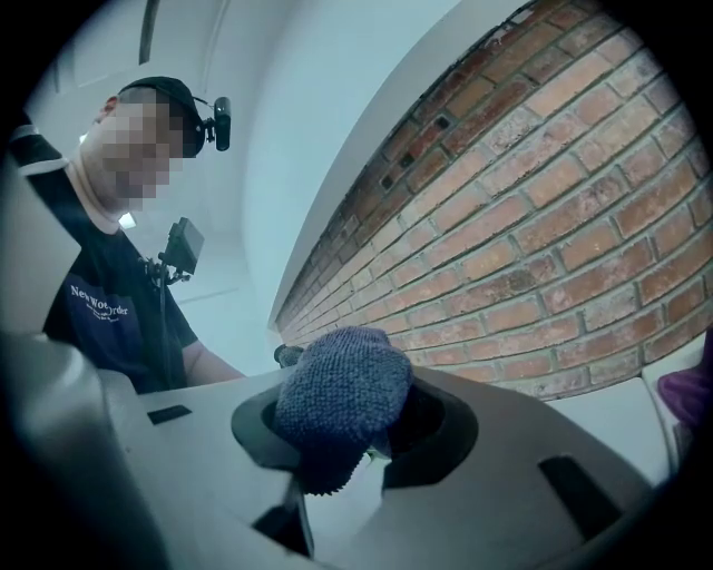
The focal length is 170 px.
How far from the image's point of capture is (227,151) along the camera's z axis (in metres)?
1.319

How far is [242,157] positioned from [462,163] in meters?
2.261

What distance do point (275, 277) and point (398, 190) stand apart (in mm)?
878

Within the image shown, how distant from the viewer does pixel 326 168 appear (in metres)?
0.376

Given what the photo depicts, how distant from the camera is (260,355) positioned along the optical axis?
2.139 m

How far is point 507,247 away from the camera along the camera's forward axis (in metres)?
0.247

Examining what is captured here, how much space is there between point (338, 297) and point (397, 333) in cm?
32.9

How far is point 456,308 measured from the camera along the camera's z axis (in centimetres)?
35.3

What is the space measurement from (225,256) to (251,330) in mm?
1261

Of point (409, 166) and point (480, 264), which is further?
point (409, 166)

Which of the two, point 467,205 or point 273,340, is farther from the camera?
point 273,340

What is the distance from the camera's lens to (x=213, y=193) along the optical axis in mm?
1680

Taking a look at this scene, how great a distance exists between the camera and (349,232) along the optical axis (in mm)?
592

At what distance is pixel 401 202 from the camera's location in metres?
0.404

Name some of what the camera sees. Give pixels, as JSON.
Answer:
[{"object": "dark-blue knitted cloth", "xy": [335, 395]}]

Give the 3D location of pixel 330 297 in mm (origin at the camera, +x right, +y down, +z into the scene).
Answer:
(-115, 76, 809)

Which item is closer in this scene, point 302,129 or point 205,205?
point 302,129

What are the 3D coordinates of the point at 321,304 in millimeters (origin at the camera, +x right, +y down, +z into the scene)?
(-179, 122, 906)
